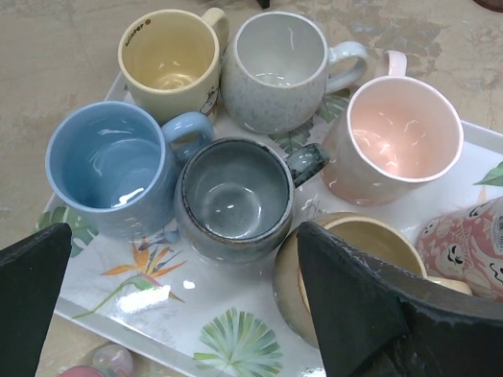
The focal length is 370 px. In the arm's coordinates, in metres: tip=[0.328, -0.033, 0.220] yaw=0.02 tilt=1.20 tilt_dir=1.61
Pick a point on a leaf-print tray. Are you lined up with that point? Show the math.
Leaf-print tray: at (205, 318)
Going straight down, the gripper lands at: (200, 276)
Offset right in the image ~ 0.005 m
Offset up in the image ~ -0.035 m
Image right, in the arm's axes = (cos(yaw), sin(yaw)) = (cos(0.02), sin(0.02)) = (1.000, 0.020)
Image up, in the arm's axes = (-sin(yaw), cos(yaw)) = (-0.020, 1.000)
Move = offset right * image right + offset up * image up = 0.005 * (1.000, 0.020) + (-0.035) * (-0.020, 1.000) = (0.006, -0.035) m
Goal = tip + move = (0.328, -0.033) + (0.006, -0.035) = (0.334, -0.068) m
Length of the move = sqrt(0.006**2 + (-0.035)**2) = 0.036 m
Lined up (within 0.02 m)? 0.036 >= 0.02, so no
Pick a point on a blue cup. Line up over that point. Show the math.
Blue cup: at (114, 165)
Going straight down, the gripper lands at: (200, 276)
Offset right in the image ~ -0.079 m
Offset up in the image ~ 0.100 m
Image right, in the arm's axes = (cos(yaw), sin(yaw)) = (cos(0.02), sin(0.02)) = (1.000, 0.020)
Image up, in the arm's axes = (-sin(yaw), cos(yaw)) = (-0.020, 1.000)
Move = offset right * image right + offset up * image up = -0.079 * (1.000, 0.020) + 0.100 * (-0.020, 1.000) = (-0.081, 0.098) m
Goal = tip + move = (0.328, -0.033) + (-0.081, 0.098) = (0.247, 0.065) m
Length of the move = sqrt((-0.081)**2 + 0.098**2) = 0.127 m
Lined up already (within 0.02 m)? 0.127 >= 0.02, so no
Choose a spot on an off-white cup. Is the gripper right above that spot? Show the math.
Off-white cup: at (170, 50)
Going straight down, the gripper lands at: (200, 276)
Offset right in the image ~ -0.024 m
Offset up in the image ~ 0.192 m
Image right, in the arm's axes = (cos(yaw), sin(yaw)) = (cos(0.02), sin(0.02)) = (1.000, 0.020)
Image up, in the arm's axes = (-sin(yaw), cos(yaw)) = (-0.020, 1.000)
Move = offset right * image right + offset up * image up = -0.024 * (1.000, 0.020) + 0.192 * (-0.020, 1.000) = (-0.028, 0.192) m
Goal = tip + move = (0.328, -0.033) + (-0.028, 0.192) = (0.300, 0.159) m
Length of the move = sqrt((-0.028)**2 + 0.192**2) = 0.194 m
Lined up (within 0.02 m)? 0.194 >= 0.02, so no
